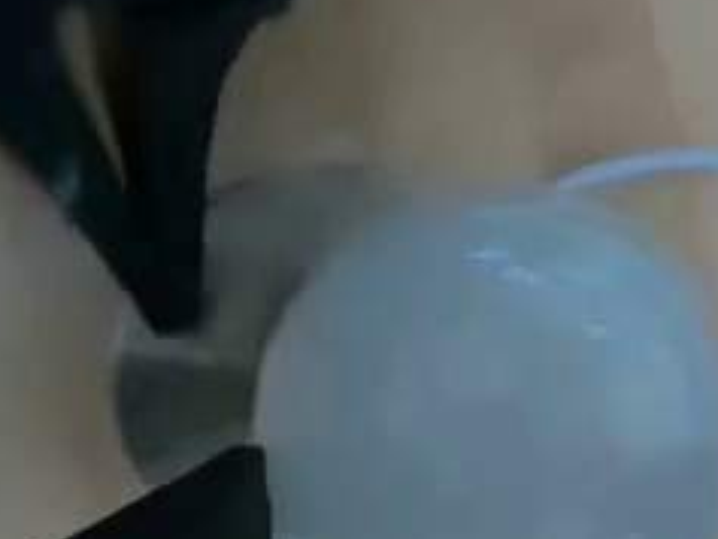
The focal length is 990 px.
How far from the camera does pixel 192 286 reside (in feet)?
0.677

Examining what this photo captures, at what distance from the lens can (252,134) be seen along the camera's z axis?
243mm

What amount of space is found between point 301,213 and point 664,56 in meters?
0.110

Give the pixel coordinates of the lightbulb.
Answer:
(498, 431)

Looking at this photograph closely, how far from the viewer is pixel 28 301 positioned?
233 millimetres

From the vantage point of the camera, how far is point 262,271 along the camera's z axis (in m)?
0.235

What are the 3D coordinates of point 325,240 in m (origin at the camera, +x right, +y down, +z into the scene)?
(-0.007, -0.007, 0.241)

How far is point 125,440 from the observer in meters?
0.235

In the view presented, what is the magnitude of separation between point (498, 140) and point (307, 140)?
0.050 meters

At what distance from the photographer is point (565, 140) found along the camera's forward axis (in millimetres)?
259

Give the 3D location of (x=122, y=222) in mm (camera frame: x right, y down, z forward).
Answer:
(-44, -9, 191)

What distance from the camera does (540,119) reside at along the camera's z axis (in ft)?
0.845

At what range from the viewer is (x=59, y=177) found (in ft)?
0.591
